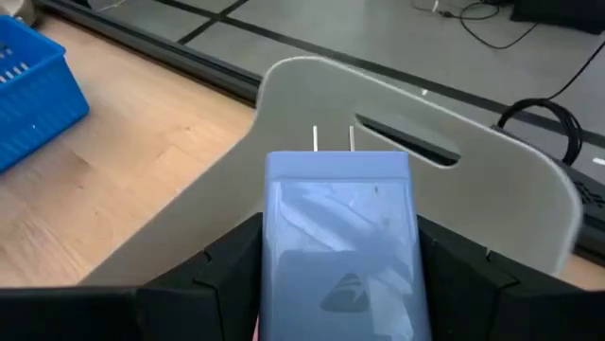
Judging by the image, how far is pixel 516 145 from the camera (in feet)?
0.410

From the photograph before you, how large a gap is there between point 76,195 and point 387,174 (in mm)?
227

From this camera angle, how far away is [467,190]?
0.146m

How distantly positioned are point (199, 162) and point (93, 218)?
0.262ft

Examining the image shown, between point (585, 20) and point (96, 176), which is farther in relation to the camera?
point (585, 20)

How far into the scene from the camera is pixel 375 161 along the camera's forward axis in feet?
0.305

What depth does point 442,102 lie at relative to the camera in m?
1.371

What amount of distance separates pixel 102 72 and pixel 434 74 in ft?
4.908

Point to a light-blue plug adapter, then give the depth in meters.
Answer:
[339,238], 0.084 meters

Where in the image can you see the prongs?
(352, 139)

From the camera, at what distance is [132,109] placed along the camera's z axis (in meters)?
0.265

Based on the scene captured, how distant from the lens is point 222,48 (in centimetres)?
172.3

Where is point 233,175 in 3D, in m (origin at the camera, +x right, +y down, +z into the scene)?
(-0.040, 0.002, 0.174)

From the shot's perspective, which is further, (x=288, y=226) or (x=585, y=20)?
(x=585, y=20)

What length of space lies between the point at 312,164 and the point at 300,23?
193.1 centimetres

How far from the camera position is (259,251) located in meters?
0.086

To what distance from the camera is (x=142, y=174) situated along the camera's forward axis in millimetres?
229

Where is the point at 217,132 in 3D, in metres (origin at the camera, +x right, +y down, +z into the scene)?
(-0.069, -0.032, 0.248)

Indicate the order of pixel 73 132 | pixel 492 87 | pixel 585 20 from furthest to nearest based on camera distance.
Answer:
pixel 585 20 > pixel 492 87 > pixel 73 132
